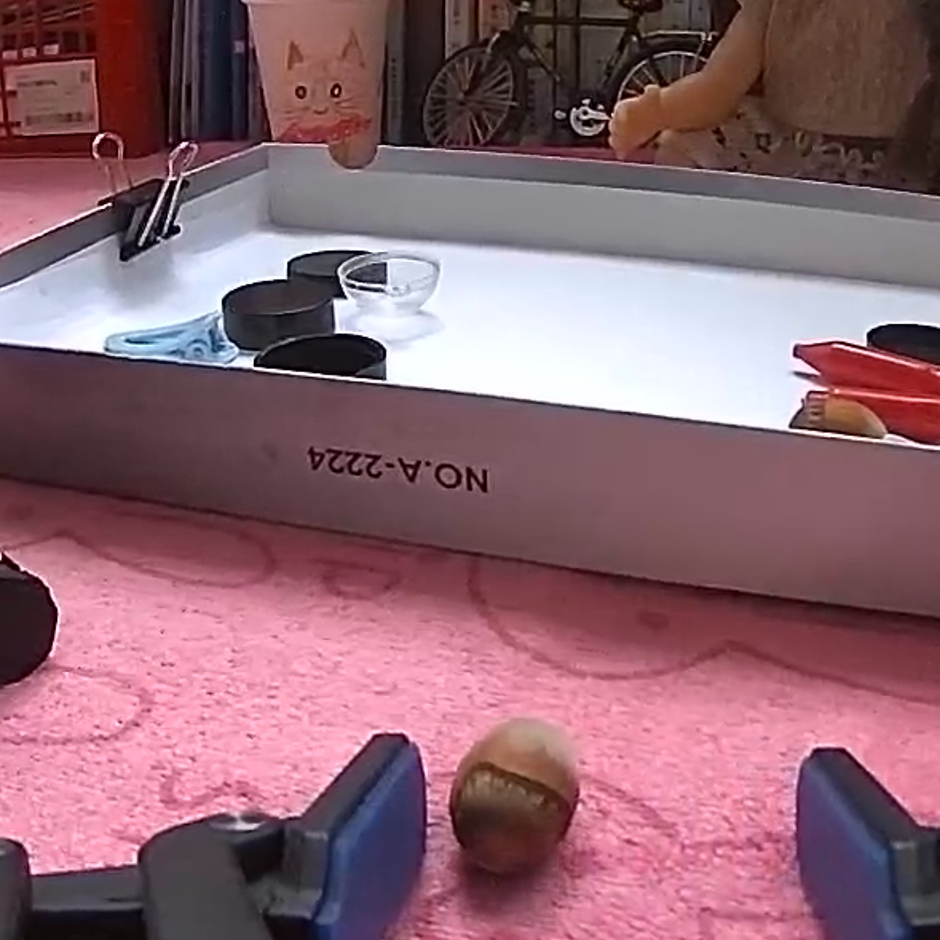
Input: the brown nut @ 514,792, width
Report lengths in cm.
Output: Approximately 1.8 cm.
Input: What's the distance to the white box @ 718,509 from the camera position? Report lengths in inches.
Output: Maybe 8.5 in.
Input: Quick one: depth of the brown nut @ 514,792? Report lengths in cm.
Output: Approximately 15.9 cm.
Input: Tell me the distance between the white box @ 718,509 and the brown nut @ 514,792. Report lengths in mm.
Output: Around 76 mm, point to point.
